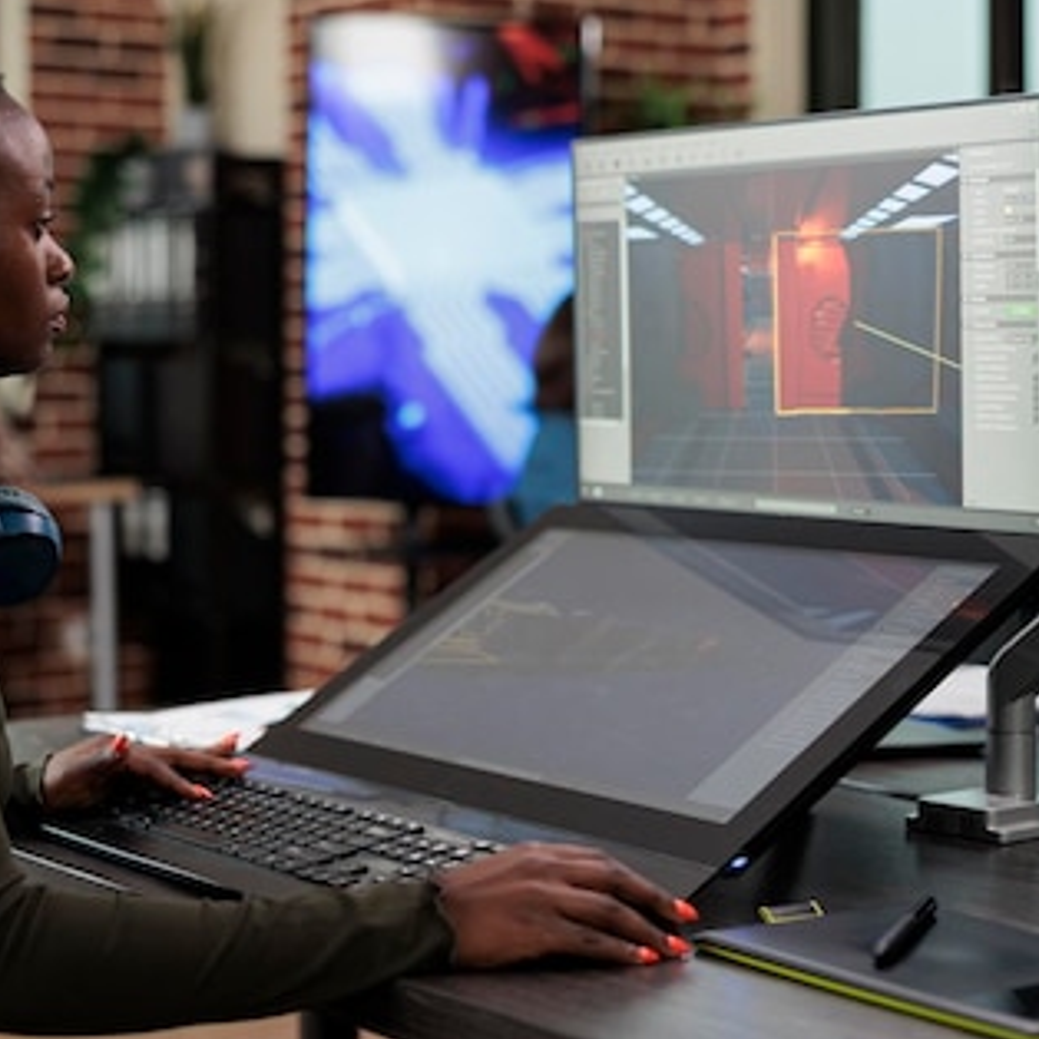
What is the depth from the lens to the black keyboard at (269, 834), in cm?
170.1
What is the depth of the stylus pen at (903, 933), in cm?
144.5
